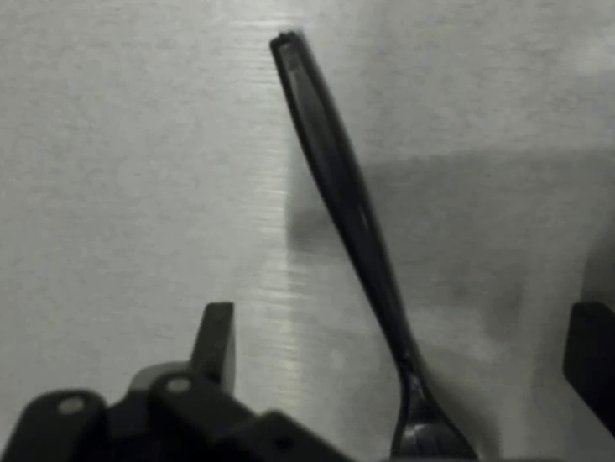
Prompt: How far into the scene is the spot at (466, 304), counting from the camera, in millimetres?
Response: 185 mm.

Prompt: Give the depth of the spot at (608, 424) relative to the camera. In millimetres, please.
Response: 141 mm.

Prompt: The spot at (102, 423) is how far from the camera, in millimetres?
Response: 106 mm.

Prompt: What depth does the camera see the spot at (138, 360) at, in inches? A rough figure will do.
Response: 9 in.

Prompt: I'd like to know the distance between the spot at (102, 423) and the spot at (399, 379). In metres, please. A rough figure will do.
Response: 0.11 m.

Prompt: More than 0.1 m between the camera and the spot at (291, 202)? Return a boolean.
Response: True

